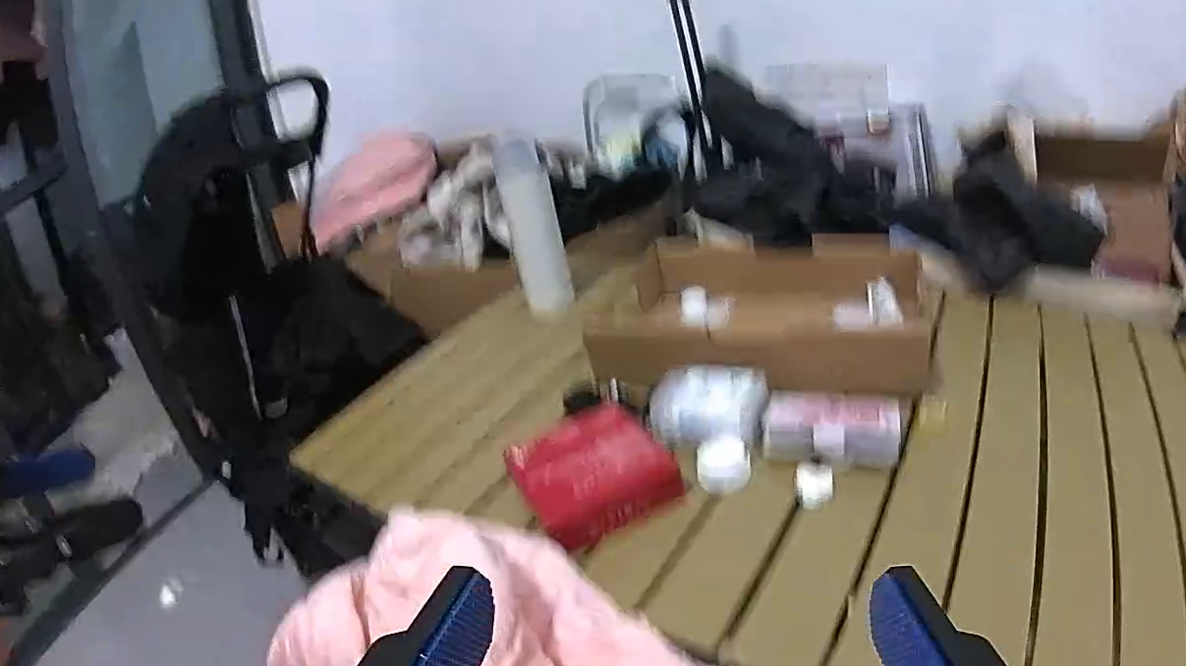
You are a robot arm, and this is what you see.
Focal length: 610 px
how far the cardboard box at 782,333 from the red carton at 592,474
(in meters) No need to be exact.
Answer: 0.20 meters
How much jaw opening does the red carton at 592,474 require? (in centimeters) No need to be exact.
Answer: 10 centimeters
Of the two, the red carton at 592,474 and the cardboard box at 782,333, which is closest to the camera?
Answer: The red carton
